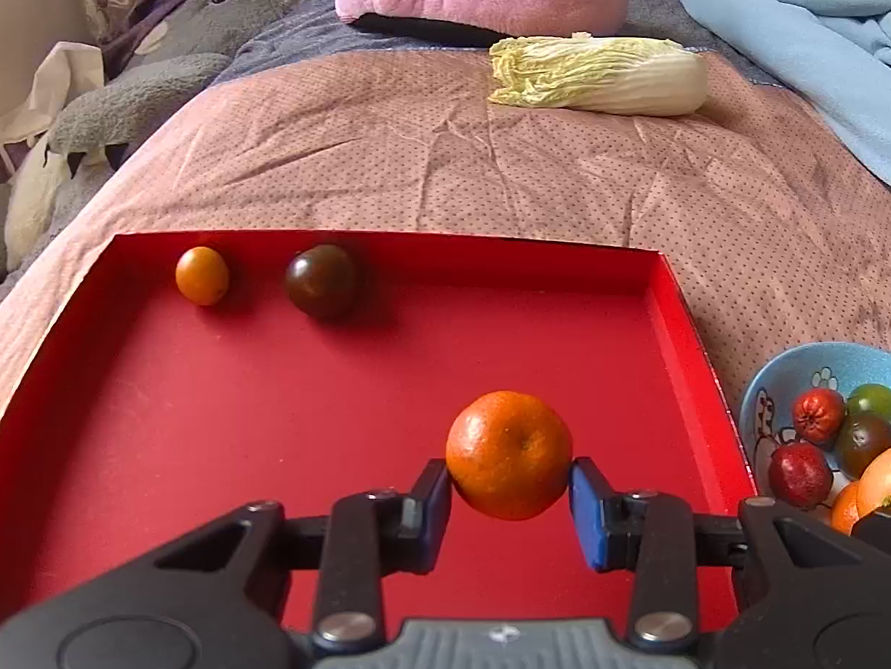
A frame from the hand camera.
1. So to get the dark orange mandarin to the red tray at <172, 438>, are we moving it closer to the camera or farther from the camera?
Farther.
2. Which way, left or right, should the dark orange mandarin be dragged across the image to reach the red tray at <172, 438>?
Left.
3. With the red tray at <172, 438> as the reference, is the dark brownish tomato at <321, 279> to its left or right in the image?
Right.
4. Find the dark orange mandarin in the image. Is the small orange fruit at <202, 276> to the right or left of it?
Left.
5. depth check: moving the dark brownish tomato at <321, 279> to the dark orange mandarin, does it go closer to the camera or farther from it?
Closer.
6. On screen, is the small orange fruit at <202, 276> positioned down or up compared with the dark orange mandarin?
Up.
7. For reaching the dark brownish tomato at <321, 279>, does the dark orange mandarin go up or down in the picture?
Up.
